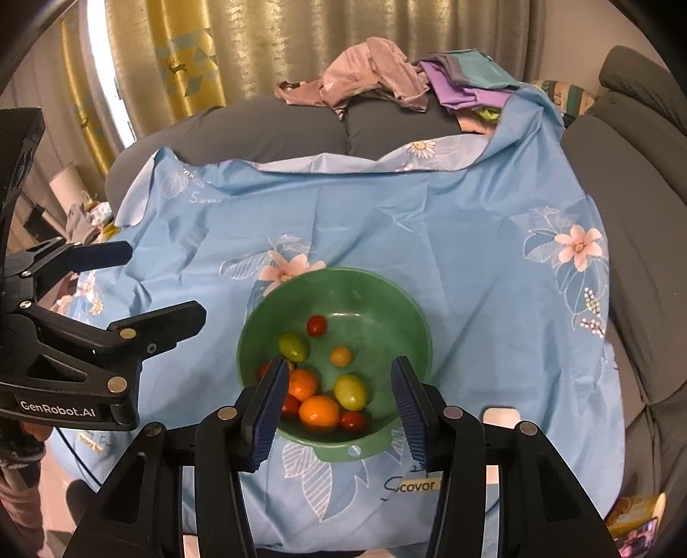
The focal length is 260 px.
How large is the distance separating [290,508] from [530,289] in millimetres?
492

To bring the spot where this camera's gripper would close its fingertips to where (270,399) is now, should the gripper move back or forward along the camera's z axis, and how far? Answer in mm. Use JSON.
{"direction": "back", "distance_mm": 47}

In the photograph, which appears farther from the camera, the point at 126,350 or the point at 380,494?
the point at 380,494

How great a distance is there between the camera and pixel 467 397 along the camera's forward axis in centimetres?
29.1

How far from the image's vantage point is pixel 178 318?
10.5cm

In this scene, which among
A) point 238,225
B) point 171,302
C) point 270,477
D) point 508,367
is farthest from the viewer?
point 238,225

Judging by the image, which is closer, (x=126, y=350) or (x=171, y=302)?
(x=126, y=350)

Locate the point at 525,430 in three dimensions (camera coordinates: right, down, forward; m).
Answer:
(0.057, 0.042, 0.060)

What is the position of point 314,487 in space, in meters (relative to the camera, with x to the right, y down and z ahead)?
(-0.031, 0.215, 0.236)

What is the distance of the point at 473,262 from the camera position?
0.43 metres

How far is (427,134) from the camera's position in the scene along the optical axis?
514 millimetres

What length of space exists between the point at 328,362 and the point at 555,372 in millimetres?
328

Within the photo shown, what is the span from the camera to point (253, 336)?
0.30 metres

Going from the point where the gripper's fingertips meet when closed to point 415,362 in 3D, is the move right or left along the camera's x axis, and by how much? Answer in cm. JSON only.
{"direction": "right", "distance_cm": 8.1}

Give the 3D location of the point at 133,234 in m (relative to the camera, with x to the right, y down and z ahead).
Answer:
(-0.550, -0.158, 0.523)

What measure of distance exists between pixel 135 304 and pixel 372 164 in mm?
562

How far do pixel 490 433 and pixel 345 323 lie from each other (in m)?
0.29

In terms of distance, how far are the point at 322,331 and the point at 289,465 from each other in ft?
0.59

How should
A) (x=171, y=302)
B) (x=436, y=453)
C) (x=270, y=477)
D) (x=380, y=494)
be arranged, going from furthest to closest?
(x=171, y=302) > (x=270, y=477) > (x=380, y=494) > (x=436, y=453)

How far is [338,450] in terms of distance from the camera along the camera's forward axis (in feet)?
0.67

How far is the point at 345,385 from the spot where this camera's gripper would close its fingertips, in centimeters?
16.6

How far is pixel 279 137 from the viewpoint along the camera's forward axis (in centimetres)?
53.7

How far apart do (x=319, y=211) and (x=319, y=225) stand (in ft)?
0.15

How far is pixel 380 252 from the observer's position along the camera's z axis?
0.44 meters

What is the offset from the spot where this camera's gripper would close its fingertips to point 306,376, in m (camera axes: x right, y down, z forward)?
(-0.042, 0.058, 0.162)

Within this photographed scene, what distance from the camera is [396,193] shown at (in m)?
0.48

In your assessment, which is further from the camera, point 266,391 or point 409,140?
point 409,140
